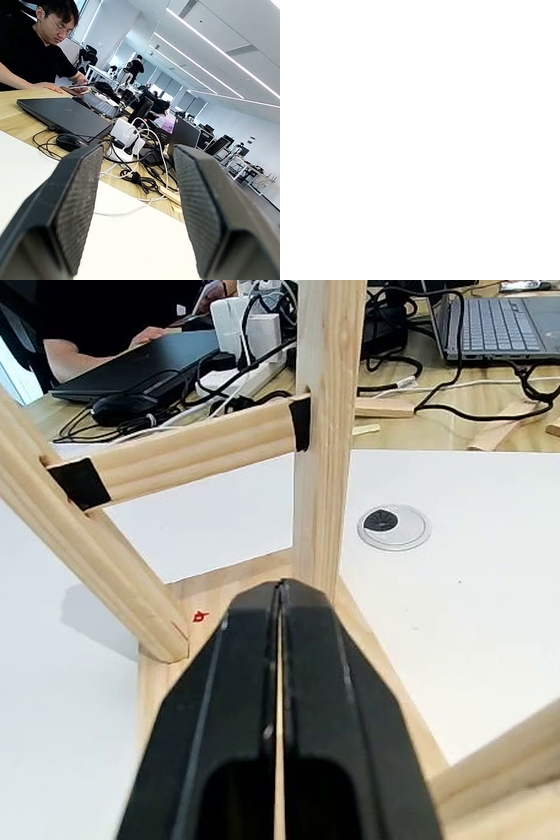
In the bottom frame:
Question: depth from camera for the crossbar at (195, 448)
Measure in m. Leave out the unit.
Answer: 0.163

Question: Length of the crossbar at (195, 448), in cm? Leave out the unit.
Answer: 11.0

